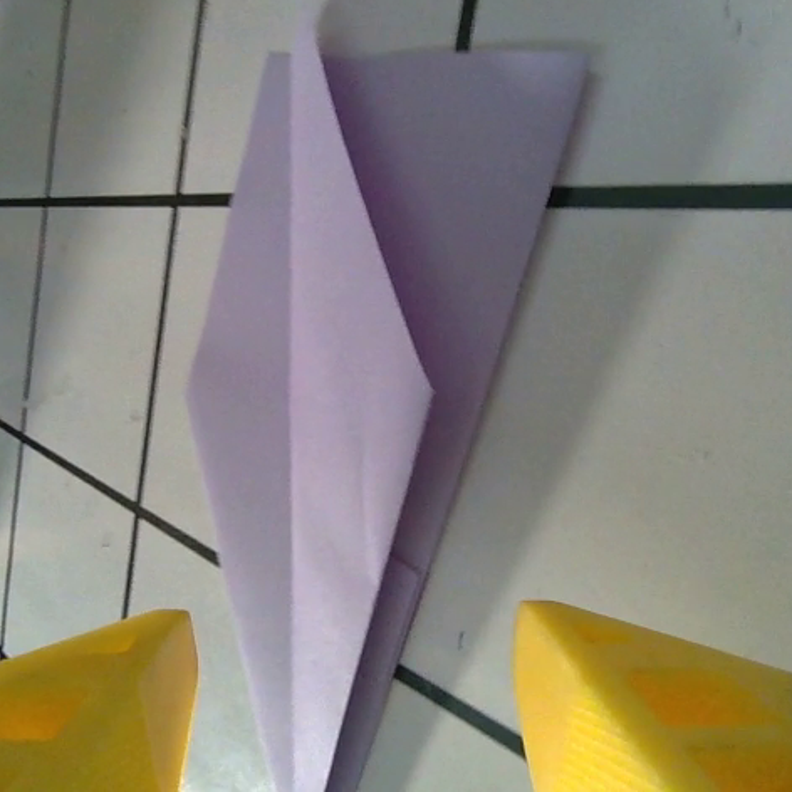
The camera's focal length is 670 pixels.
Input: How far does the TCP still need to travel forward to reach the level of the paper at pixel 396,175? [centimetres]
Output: 8.4 centimeters forward.
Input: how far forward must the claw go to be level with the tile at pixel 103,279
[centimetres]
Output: 16.3 centimeters in the pointing direction.
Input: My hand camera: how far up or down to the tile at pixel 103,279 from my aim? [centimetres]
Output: 0.4 centimeters up relative to the gripper axis.
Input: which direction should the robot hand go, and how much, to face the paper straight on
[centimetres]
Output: Shift it 1.1 centimeters to the right and 5.1 centimeters up.
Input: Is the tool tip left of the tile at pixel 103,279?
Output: no
